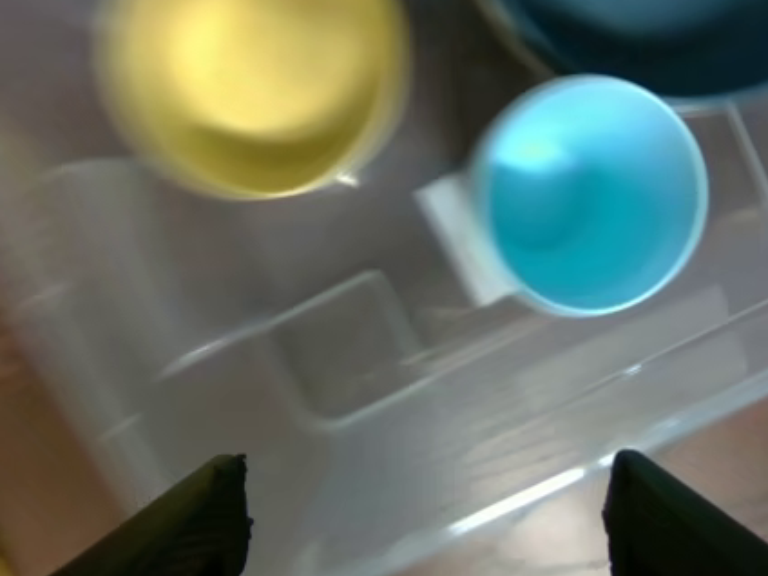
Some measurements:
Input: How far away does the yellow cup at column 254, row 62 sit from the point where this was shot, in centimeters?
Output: It's 28.5cm away.
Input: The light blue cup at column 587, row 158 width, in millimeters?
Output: Just about 78mm.
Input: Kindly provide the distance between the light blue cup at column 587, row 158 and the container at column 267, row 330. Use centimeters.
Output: My estimate is 19.1cm.
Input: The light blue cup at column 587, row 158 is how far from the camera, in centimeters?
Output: Roughly 26.2cm from the viewpoint.
